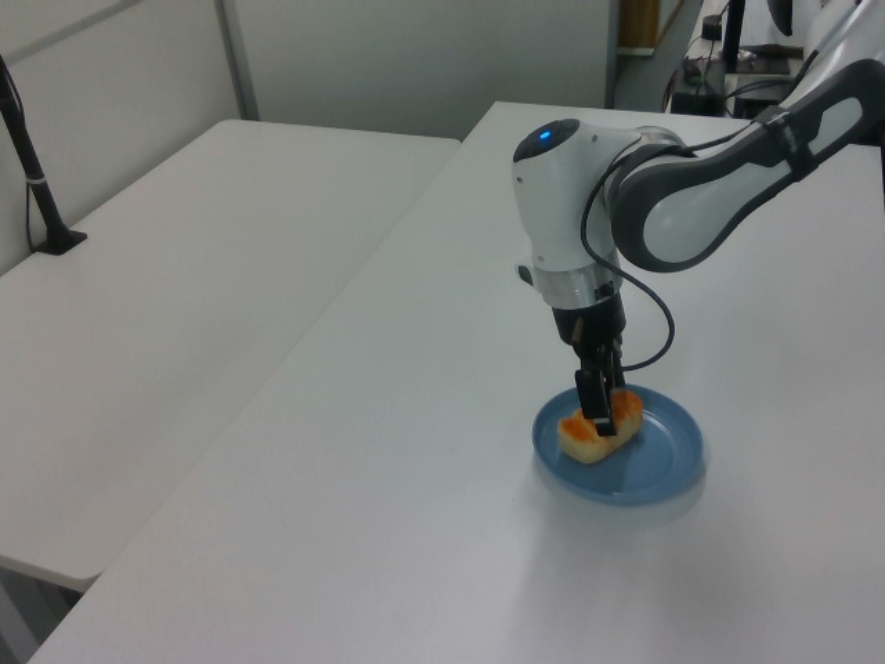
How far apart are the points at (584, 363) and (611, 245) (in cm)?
13.3
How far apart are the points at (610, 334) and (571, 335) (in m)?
0.04
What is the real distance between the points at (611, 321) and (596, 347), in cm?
3.3
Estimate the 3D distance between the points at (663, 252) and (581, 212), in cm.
10.5
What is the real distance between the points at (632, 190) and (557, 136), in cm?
10.0
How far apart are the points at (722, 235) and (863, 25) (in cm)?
20.9
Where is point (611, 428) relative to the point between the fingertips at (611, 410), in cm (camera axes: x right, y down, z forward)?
-1.0, 1.6, -4.8
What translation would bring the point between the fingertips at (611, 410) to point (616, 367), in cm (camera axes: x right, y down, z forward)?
0.8, -4.9, 1.7
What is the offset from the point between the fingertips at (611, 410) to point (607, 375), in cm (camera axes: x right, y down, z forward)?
-1.8, -4.4, -6.7
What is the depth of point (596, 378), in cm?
88.1
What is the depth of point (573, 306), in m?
0.87
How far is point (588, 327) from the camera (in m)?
0.89
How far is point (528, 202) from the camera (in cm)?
81.7
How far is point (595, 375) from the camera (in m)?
0.88
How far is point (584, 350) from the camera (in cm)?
90.3
